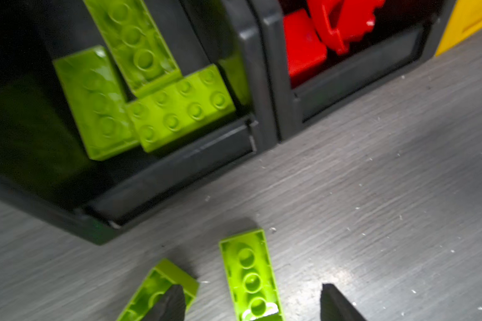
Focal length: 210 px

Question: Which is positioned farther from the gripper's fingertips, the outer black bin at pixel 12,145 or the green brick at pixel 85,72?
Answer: The green brick.

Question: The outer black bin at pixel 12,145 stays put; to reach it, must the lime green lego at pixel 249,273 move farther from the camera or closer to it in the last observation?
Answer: Closer.

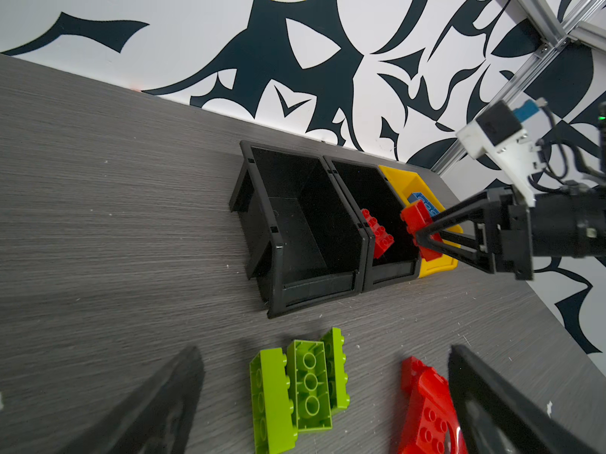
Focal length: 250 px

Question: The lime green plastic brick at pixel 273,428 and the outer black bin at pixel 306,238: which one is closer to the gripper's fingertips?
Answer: The lime green plastic brick.

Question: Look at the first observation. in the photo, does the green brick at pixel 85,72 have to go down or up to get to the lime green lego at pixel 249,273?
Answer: Down.

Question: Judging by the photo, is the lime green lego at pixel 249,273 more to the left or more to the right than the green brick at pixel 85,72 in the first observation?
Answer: Right.

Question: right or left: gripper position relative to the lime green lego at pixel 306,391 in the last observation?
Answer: Right.

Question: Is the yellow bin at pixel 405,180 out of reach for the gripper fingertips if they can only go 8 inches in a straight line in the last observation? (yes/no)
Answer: Yes.

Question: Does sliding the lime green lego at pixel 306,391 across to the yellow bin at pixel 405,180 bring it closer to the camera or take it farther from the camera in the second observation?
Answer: Farther.

